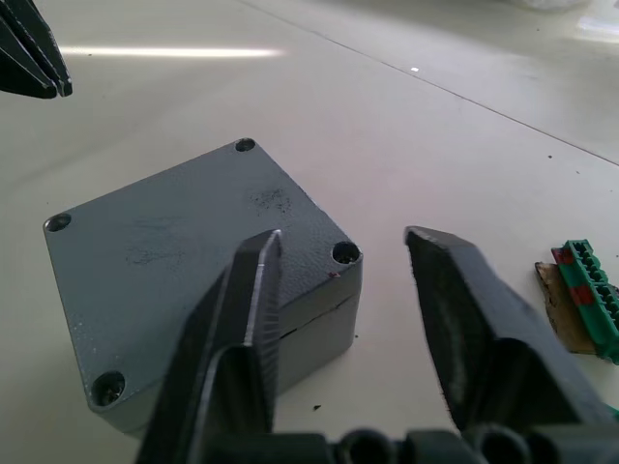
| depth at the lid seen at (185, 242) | 11.3 cm. |
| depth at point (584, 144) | 21.6 cm. |
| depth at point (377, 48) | 31.2 cm. |
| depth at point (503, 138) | 22.4 cm. |
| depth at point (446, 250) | 7.7 cm. |
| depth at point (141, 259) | 10.9 cm. |
